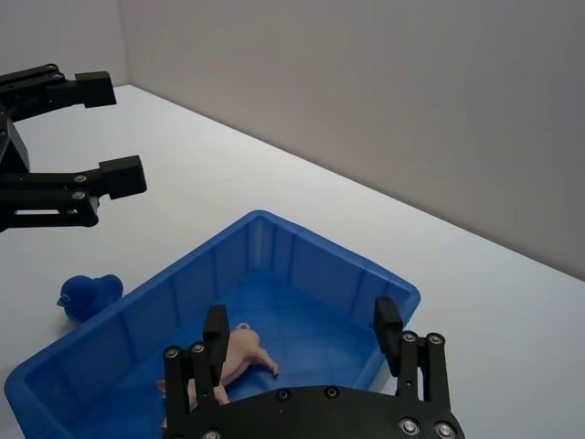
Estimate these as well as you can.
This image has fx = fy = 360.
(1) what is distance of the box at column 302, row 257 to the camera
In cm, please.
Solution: Approximately 35.4 cm.
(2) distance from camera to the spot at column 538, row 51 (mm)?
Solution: Approximately 374 mm.
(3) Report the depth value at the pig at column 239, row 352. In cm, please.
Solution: Approximately 28.3 cm.
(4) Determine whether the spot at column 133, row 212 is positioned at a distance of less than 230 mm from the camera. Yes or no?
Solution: No.
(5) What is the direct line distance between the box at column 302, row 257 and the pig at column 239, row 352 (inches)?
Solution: Approximately 4.4 in.
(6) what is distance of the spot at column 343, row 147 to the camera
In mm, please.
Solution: Approximately 570 mm.
